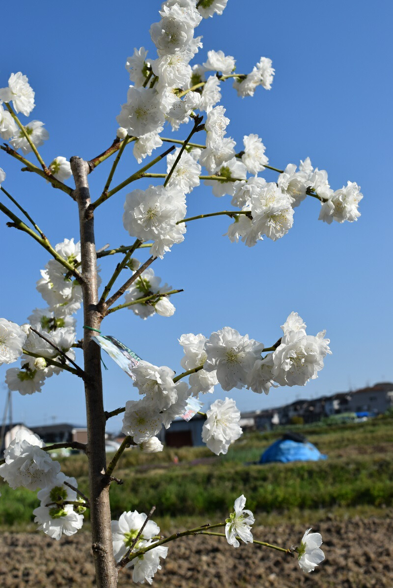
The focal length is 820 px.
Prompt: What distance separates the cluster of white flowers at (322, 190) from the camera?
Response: Approx. 118.2 cm

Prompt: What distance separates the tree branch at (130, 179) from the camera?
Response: Approx. 106.1 cm

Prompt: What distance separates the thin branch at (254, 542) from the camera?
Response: Approx. 99.7 cm

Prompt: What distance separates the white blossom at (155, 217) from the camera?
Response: Approx. 97.7 cm

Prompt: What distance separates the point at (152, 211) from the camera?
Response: Approx. 97.6 cm

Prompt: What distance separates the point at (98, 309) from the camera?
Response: Approx. 105.7 cm

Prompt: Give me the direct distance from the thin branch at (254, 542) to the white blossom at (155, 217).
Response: Approx. 41.1 cm

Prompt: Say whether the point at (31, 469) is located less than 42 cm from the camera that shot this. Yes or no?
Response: No

